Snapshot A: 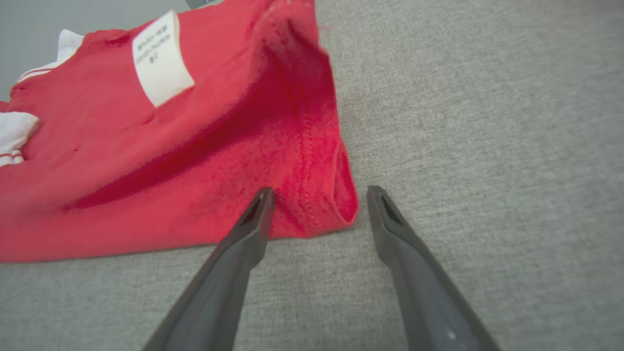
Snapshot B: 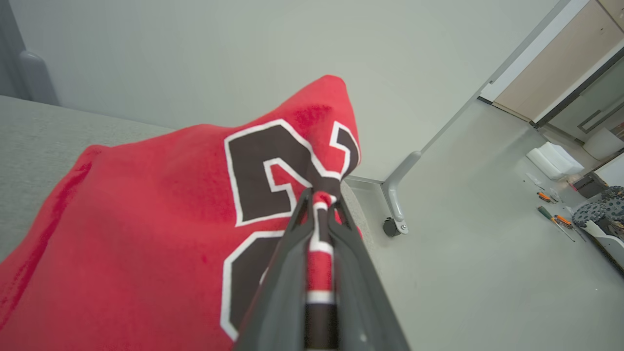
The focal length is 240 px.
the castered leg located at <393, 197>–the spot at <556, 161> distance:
2194 mm.
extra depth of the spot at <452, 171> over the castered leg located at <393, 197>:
518 mm.
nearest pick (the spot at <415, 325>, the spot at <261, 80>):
The spot at <261, 80>.
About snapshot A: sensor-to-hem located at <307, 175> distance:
102 mm.
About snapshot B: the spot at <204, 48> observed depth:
467 mm.
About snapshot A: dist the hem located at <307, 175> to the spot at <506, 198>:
75 mm.
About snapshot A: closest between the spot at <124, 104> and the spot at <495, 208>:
The spot at <495, 208>.
